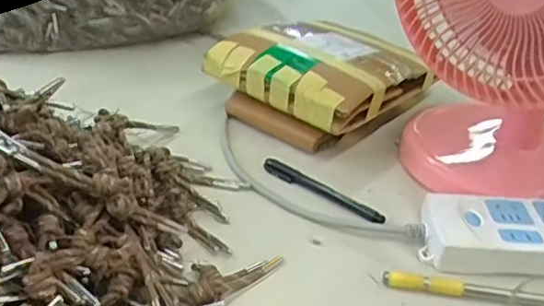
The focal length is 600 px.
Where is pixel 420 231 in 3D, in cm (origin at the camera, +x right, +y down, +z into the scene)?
(12.6, 6.7, 51.0)

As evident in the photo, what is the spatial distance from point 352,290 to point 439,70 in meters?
0.221

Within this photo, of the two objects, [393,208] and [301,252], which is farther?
[393,208]

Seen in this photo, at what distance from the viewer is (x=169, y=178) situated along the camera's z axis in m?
0.537

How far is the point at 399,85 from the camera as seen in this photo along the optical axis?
66.6 cm

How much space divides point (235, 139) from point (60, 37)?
30.5 centimetres

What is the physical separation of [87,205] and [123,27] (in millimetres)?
415

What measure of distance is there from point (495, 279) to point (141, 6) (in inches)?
21.84

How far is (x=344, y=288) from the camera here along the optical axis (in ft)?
1.530

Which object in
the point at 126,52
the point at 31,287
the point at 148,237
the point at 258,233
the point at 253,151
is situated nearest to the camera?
the point at 31,287

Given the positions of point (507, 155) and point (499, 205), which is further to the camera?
point (507, 155)

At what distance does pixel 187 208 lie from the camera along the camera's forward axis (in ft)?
1.714

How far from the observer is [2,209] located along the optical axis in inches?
14.79

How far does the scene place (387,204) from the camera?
0.556m

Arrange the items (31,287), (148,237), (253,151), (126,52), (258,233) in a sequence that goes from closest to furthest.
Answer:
(31,287) → (148,237) → (258,233) → (253,151) → (126,52)

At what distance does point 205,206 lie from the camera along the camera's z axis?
1.740 feet

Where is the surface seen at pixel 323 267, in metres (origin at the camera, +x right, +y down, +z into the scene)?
(0.041, 0.092, 0.482)

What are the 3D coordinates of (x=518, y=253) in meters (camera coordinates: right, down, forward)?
(0.194, 0.079, 0.472)

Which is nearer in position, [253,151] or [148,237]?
[148,237]

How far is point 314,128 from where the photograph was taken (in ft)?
1.995

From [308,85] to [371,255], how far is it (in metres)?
0.194

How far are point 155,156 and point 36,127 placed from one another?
12.1cm

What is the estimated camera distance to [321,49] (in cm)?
67.9
